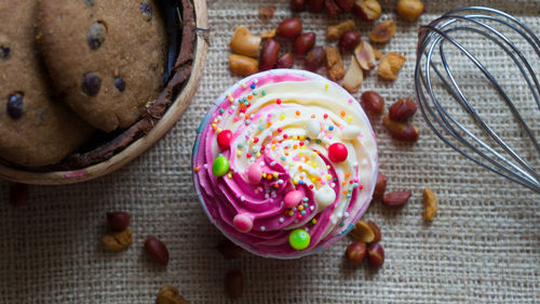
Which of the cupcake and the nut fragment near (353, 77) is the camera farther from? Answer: Probably the nut fragment.
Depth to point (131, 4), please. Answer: Point (131, 4) sits about 293 millimeters away.
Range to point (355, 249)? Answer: Roughly 349 millimeters.
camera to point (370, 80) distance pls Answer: I'd say 357 millimeters.
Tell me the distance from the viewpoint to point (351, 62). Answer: 357 millimeters from the camera.
